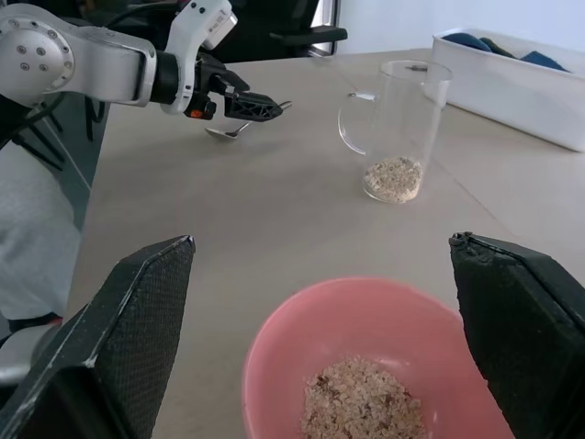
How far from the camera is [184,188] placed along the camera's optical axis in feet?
1.233

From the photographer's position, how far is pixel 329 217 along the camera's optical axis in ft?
1.152

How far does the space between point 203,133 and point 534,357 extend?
1.481 feet

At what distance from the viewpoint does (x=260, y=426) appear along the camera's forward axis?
6.18 inches

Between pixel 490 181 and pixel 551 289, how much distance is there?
38.0cm

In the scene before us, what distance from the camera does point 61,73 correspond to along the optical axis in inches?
11.23

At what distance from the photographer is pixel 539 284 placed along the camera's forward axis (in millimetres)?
67

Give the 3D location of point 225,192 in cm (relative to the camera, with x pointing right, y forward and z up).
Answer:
(-6.9, 37.4, 2.8)

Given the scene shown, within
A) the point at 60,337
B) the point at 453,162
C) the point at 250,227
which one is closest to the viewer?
the point at 60,337

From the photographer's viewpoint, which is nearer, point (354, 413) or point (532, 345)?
point (532, 345)

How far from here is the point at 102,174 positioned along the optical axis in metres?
0.395

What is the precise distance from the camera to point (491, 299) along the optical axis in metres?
0.078

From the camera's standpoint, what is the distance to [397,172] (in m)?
0.372

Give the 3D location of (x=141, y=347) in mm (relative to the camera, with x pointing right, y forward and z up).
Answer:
(-28, 66, -24)

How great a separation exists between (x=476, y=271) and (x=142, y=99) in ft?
1.089

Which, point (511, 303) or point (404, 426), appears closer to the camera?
point (511, 303)

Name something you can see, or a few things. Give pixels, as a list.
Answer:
- glass mug (395,142)

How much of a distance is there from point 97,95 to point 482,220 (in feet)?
1.218
